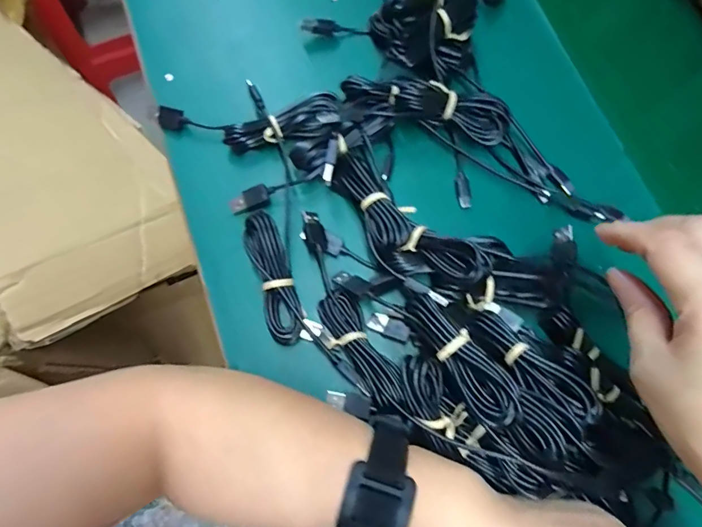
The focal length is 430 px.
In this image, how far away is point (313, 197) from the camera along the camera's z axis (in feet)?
1.104

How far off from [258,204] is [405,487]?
0.211 metres

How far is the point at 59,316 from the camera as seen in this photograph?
0.996ft

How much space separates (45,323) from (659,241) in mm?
368

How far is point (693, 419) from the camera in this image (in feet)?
0.563

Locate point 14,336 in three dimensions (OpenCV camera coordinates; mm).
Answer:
(-217, 47, 278)

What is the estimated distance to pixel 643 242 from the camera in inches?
7.98

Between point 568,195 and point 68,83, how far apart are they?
1.562 ft

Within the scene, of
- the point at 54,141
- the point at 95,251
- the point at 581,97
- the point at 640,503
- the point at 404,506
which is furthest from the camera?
the point at 581,97

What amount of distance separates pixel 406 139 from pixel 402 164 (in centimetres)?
2.0

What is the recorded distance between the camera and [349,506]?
22.0 cm

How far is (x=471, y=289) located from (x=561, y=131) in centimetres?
22.9

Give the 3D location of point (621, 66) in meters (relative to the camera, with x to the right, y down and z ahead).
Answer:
(0.303, -0.220, 0.484)

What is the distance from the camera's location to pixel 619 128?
507mm

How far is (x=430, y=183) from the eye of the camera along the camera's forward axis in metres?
0.360

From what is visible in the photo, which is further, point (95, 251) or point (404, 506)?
point (95, 251)

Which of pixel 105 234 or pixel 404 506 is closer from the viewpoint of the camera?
pixel 404 506

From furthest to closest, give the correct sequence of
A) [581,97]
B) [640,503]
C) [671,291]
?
[581,97] > [640,503] > [671,291]

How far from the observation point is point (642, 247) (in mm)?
203

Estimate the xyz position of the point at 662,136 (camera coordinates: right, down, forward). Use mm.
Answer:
(338, -138, 470)

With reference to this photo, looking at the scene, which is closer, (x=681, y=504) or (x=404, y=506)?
(x=404, y=506)

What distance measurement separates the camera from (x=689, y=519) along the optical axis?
0.278 metres

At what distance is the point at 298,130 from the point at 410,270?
141mm
